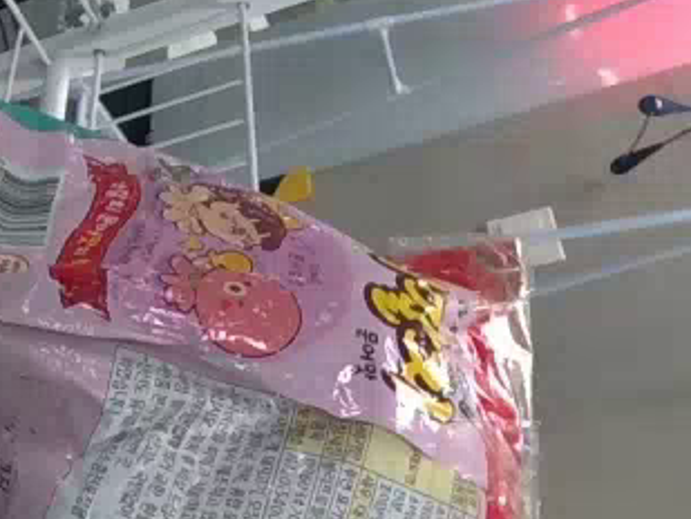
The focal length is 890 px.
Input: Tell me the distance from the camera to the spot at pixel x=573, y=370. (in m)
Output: About 1.4 m
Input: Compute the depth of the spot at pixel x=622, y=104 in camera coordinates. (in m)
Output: About 1.7 m
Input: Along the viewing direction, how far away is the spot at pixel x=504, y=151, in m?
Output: About 1.7 m
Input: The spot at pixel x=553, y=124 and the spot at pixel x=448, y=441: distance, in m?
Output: About 1.6 m
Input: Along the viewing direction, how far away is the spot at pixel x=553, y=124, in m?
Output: About 1.7 m
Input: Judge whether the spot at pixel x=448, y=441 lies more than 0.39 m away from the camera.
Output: No
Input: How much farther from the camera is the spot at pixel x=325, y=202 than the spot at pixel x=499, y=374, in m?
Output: About 1.5 m
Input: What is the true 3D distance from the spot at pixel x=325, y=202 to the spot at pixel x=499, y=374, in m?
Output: About 1.5 m
